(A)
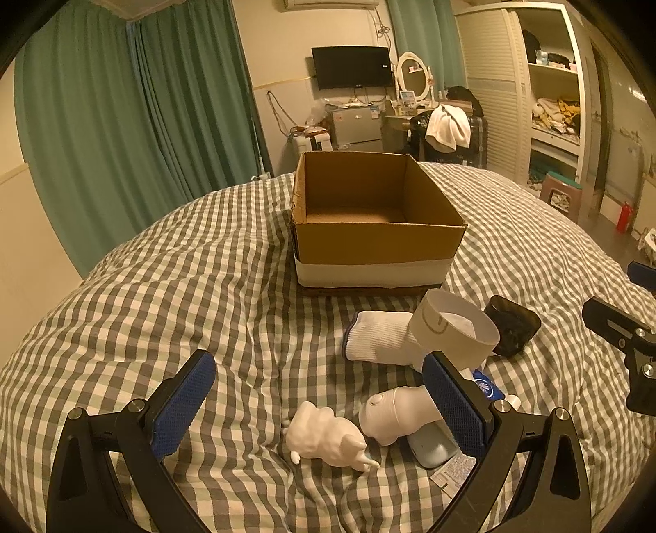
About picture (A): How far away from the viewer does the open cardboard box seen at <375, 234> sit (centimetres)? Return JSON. {"value_cm": 23.8}
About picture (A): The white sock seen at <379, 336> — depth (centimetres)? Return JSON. {"value_cm": 21.3}
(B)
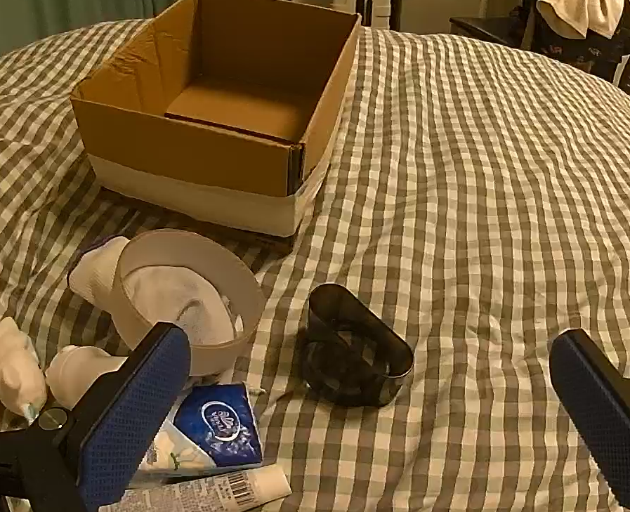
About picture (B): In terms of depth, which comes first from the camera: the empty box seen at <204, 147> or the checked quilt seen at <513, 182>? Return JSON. {"value": "empty box"}
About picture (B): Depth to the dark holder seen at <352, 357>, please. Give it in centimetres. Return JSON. {"value_cm": 23.1}
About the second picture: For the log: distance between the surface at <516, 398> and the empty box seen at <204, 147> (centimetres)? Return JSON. {"value_cm": 25.3}
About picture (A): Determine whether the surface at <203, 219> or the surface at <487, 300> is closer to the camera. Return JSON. {"value": "surface at <487, 300>"}
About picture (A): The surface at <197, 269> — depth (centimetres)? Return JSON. {"value_cm": 28.4}
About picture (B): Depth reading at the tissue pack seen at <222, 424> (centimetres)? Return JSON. {"value_cm": 22.6}
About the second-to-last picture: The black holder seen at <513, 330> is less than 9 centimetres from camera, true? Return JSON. {"value": false}
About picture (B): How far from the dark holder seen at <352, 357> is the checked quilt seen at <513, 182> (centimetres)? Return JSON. {"value_cm": 25.3}
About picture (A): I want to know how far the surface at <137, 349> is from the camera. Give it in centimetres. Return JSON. {"value_cm": 15.9}
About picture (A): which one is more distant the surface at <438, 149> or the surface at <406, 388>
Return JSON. {"value": "surface at <438, 149>"}
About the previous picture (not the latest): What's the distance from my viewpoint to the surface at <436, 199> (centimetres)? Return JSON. {"value_cm": 29.4}
